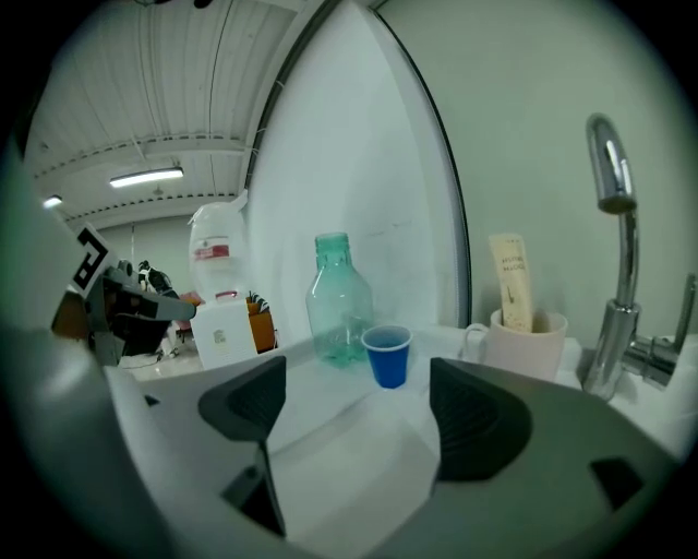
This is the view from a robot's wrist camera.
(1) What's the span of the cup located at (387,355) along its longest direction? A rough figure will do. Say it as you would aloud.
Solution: Ten centimetres.
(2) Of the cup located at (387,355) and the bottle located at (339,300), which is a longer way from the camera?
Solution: The bottle.
